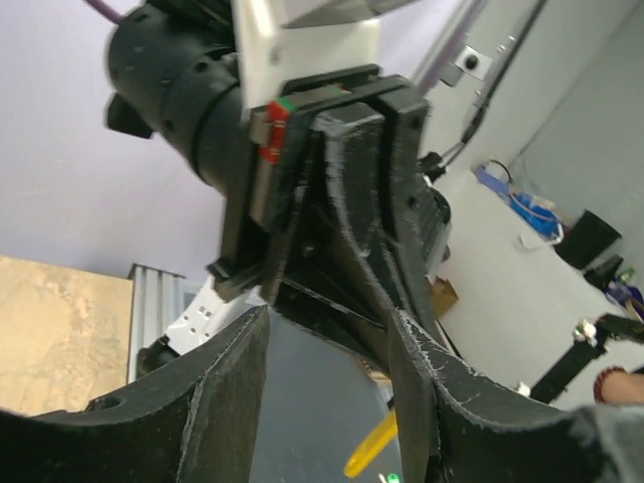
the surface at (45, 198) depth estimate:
0.73 meters
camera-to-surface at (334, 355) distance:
0.94 meters
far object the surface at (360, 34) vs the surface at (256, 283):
the surface at (256, 283)
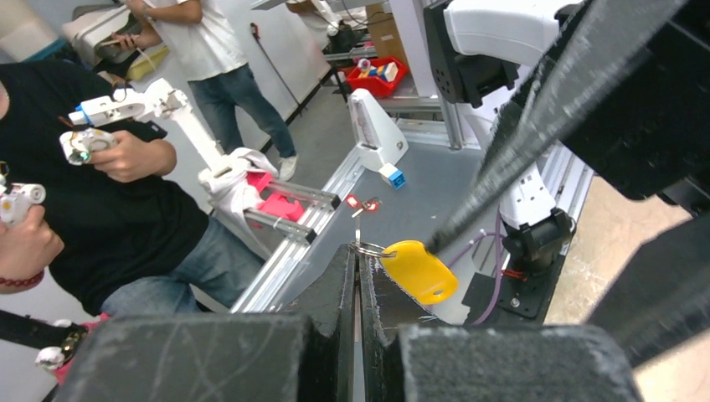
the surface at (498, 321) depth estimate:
0.59 meters
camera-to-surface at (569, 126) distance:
0.09 meters
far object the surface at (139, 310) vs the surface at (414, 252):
the surface at (139, 310)
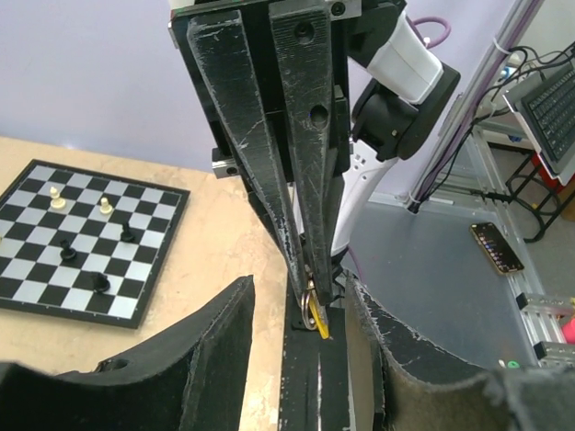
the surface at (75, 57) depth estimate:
0.79 meters
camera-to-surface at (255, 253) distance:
0.80 meters
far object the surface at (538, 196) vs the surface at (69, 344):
the surface at (538, 196)
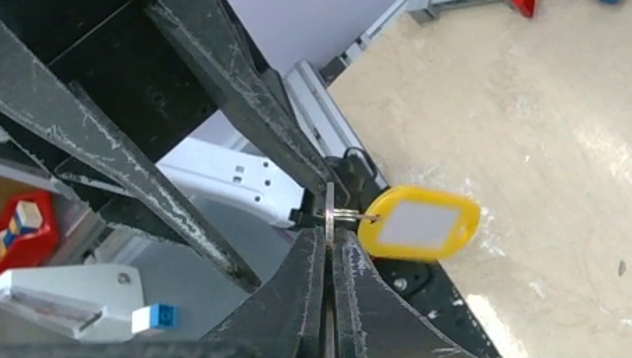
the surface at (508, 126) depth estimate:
0.66 meters
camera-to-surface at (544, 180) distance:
0.61 meters
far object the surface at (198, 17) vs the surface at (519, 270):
the surface at (519, 270)
